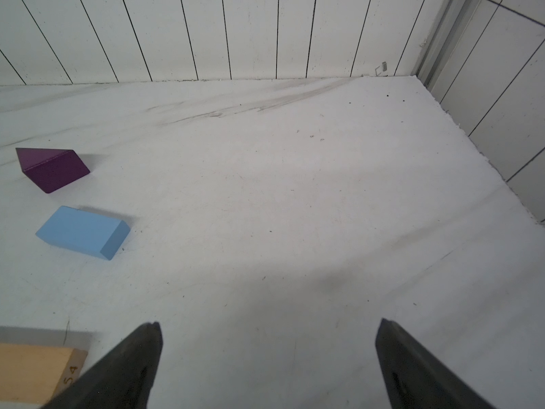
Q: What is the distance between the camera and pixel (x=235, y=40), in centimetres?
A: 33.9 cm
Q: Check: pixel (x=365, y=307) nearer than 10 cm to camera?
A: no
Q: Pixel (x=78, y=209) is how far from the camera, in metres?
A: 0.210 m
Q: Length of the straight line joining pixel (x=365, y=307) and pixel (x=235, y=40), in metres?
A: 0.363 m
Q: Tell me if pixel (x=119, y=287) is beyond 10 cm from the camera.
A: yes
